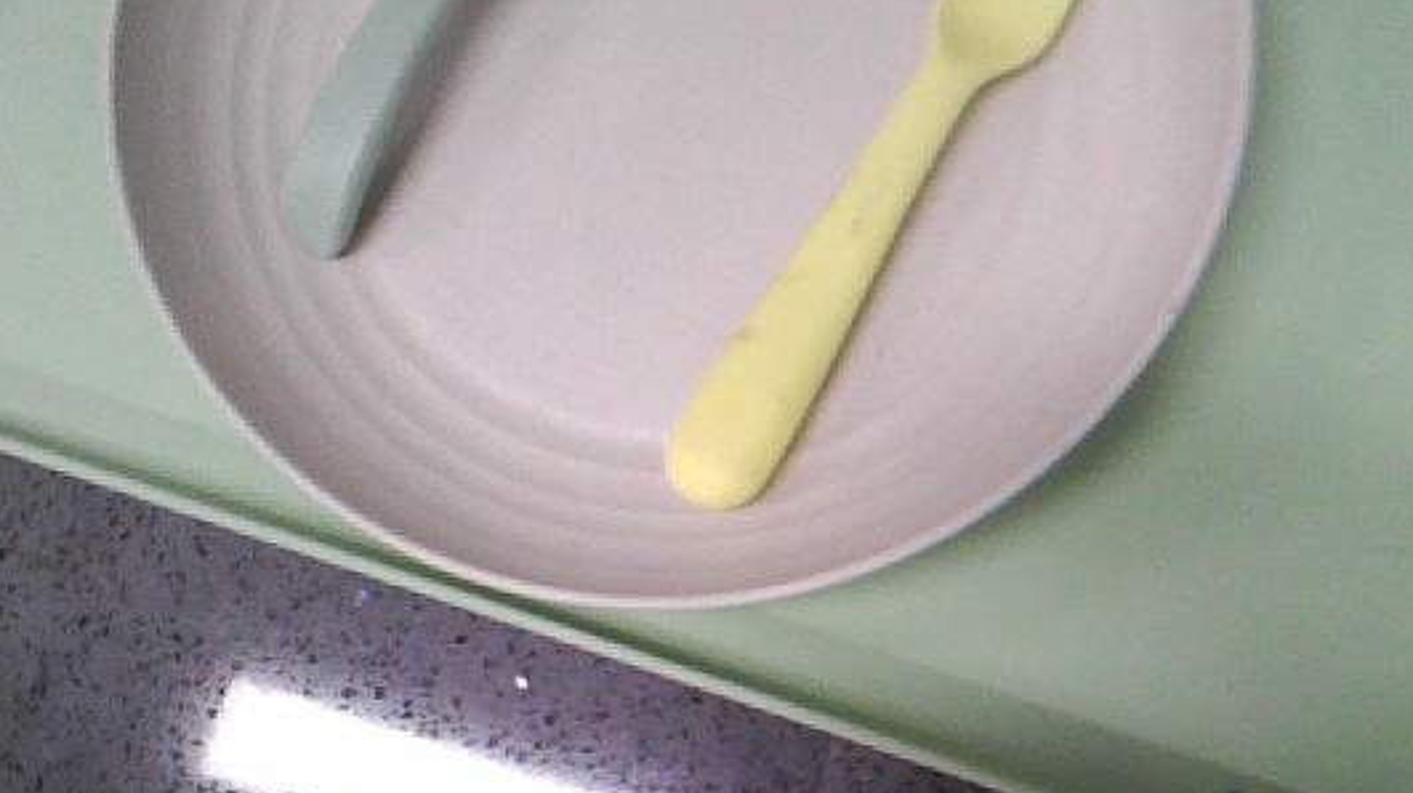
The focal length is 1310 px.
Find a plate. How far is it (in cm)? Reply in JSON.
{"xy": [631, 139], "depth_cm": 28.3}
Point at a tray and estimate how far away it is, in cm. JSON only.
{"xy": [1299, 586], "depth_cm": 26.2}
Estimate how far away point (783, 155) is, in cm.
28.0
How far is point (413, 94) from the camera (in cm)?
28.8
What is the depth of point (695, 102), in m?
0.283
